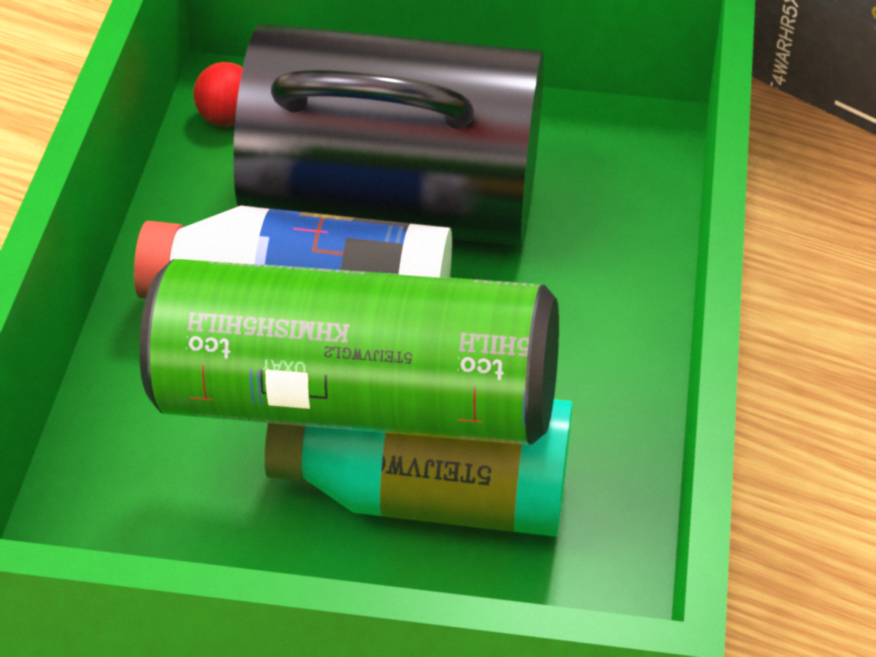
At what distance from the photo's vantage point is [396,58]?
80.9 centimetres

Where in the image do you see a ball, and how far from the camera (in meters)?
(218,93), 0.884 meters

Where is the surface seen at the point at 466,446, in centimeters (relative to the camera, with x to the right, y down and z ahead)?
(1.0, 4.0, 70.6)

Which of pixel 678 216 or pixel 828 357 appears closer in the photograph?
pixel 828 357

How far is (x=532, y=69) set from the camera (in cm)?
80.5

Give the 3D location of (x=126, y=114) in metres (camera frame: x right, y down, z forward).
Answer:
(-0.126, -0.087, 0.840)

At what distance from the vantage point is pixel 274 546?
72.9 cm

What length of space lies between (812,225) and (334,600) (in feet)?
1.097

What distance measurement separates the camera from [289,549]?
2.388ft

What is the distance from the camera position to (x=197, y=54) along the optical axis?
37.07 inches

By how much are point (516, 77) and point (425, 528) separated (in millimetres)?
184

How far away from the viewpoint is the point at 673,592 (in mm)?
717

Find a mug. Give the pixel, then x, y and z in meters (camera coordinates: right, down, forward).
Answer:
(390,129), at (-0.018, -0.077, 0.798)

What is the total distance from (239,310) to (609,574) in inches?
6.34

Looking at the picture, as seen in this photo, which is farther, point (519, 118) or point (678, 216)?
point (678, 216)

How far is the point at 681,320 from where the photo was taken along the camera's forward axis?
2.686 feet

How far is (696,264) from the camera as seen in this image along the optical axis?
0.843m

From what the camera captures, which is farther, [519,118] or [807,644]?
[519,118]

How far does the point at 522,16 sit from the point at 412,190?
138 mm
